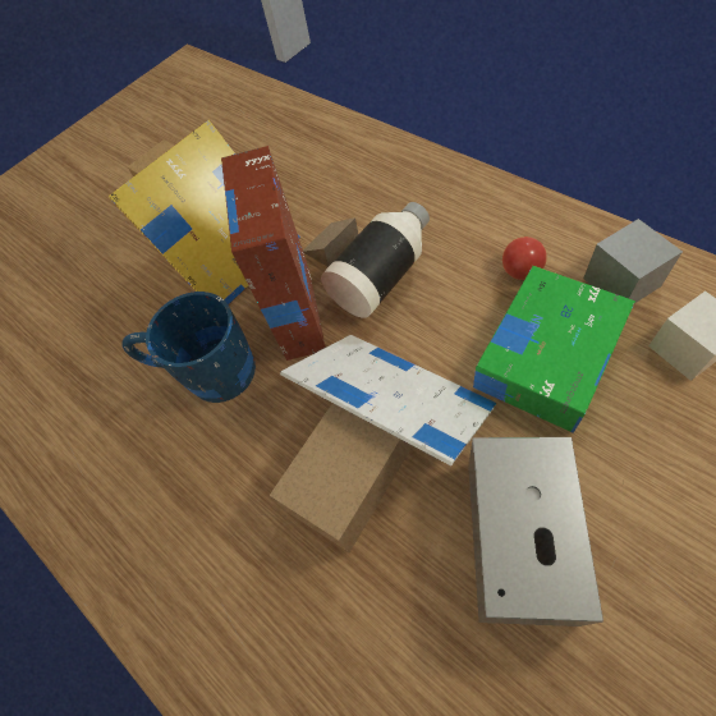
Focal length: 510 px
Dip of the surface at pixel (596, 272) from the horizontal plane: 90°
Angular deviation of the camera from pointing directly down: 31°
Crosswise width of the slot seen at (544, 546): 1.3 centimeters
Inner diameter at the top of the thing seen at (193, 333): 7.2 centimeters
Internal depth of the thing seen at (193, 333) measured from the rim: 7.7 centimeters
